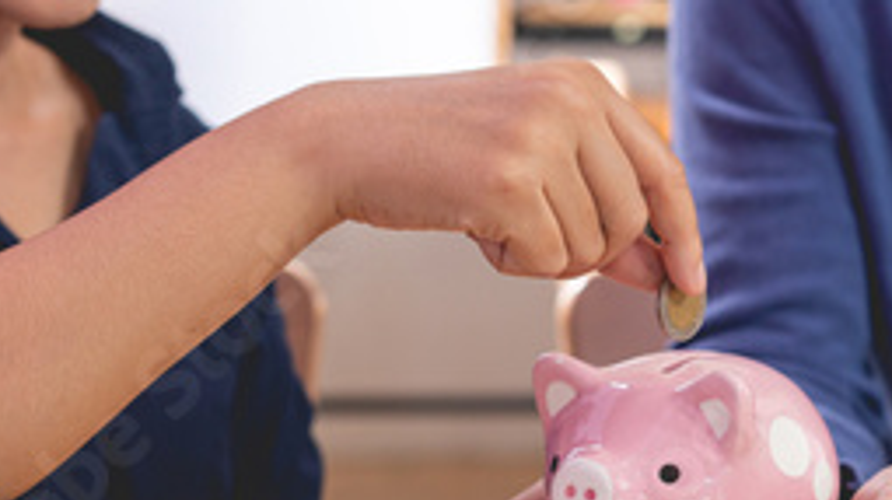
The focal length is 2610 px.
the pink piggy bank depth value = 83.7 cm
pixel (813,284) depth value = 110.1 cm
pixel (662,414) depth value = 84.3 cm
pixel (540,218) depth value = 83.7 cm
